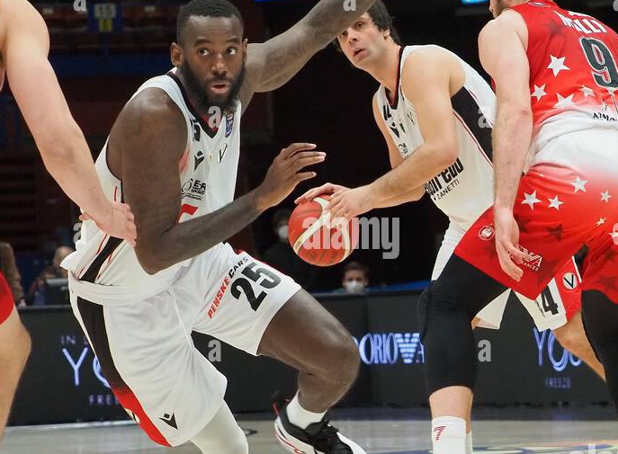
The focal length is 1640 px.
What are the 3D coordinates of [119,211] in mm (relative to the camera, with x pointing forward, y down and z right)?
(4330, -40, -499)

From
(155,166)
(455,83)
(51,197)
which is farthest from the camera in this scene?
(51,197)

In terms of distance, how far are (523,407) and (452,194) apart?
7519mm

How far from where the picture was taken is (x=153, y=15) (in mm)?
21087

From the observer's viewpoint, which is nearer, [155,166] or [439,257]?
[155,166]

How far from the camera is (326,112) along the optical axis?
23123mm

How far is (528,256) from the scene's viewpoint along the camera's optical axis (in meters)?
5.39

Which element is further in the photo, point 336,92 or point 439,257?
point 336,92

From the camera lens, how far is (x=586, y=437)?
34.2ft

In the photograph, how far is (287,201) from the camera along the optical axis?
22.2 meters

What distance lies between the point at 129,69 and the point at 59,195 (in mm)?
2187

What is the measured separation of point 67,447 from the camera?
11677 millimetres

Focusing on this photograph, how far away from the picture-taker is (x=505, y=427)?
11.8 meters

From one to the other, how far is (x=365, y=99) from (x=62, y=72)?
4.76 metres

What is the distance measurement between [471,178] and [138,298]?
6.87 feet

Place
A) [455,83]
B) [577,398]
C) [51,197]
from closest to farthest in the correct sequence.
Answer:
[455,83] → [577,398] → [51,197]

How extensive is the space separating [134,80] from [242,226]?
1626 cm

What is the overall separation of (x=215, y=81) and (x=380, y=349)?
10673 millimetres

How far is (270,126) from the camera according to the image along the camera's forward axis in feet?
71.0

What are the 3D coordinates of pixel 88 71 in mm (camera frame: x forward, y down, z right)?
(20488, -1929, -2733)

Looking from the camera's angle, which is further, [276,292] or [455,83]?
[455,83]

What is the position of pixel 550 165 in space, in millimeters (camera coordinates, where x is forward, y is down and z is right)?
(5463, -204, 808)

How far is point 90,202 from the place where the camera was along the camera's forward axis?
4.27 metres
